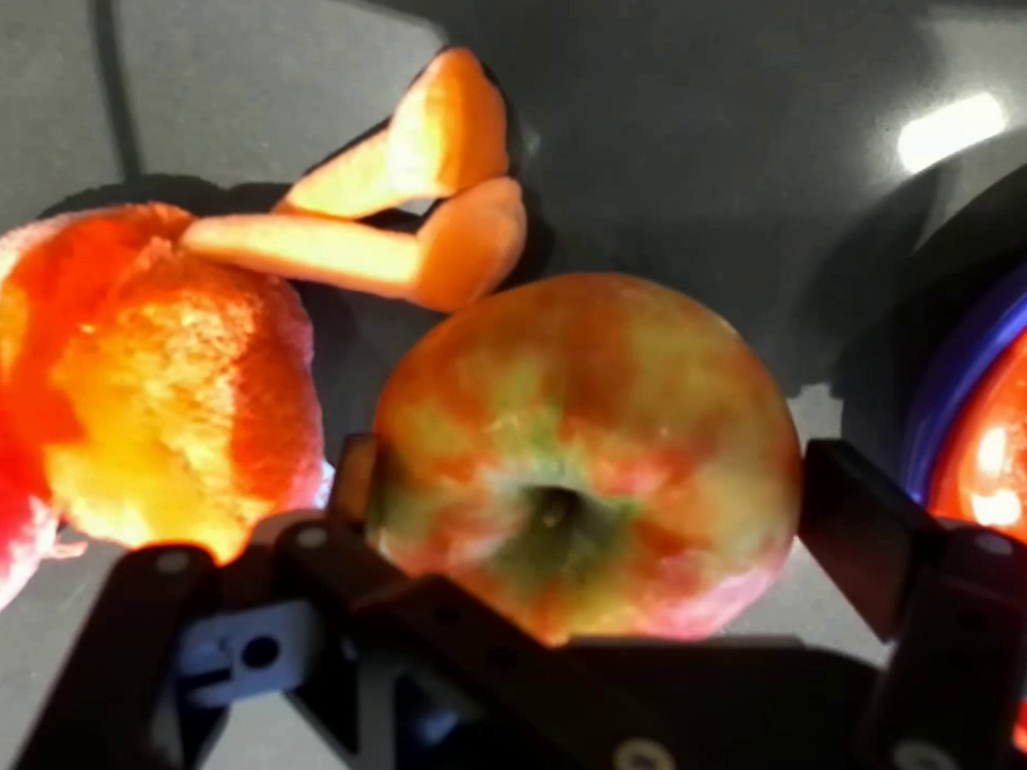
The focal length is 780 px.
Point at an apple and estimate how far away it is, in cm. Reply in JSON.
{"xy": [589, 482], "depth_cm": 13.6}
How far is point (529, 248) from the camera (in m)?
0.207
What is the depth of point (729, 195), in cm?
19.6
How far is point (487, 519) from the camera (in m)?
0.144
